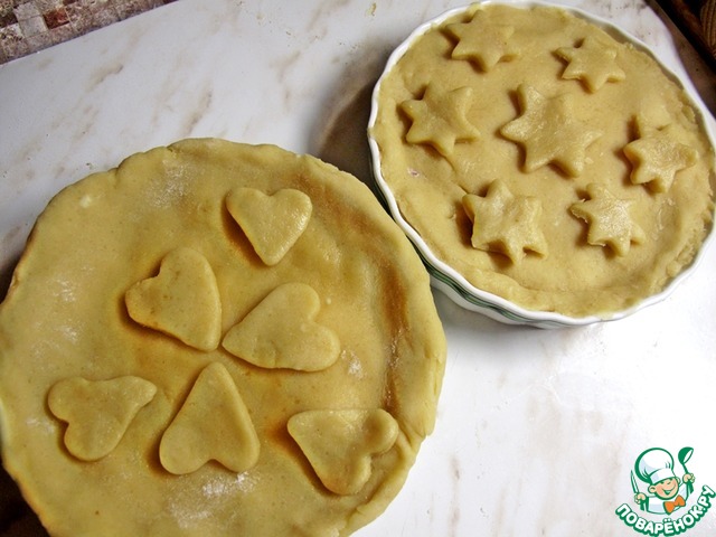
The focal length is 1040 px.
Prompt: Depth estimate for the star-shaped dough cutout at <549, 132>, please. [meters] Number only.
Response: 0.713

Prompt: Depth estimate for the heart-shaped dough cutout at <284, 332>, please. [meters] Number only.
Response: 0.622

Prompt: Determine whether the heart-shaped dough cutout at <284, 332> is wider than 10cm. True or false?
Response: False.

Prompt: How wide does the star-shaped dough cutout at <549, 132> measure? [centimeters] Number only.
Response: 6.6

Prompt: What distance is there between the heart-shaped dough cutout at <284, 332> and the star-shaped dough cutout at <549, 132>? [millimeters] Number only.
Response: 237

